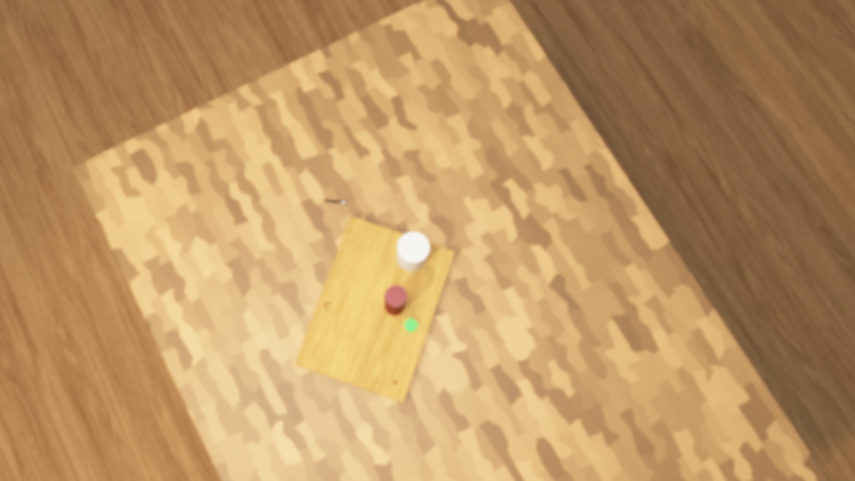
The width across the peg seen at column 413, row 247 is 4 centimeters.
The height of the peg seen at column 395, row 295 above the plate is 6 centimeters.
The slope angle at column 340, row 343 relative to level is 0°.
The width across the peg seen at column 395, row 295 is 3 centimeters.
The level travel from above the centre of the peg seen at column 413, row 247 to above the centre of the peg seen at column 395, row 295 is 7 centimeters.
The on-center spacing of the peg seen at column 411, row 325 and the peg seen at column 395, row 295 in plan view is 3 centimeters.
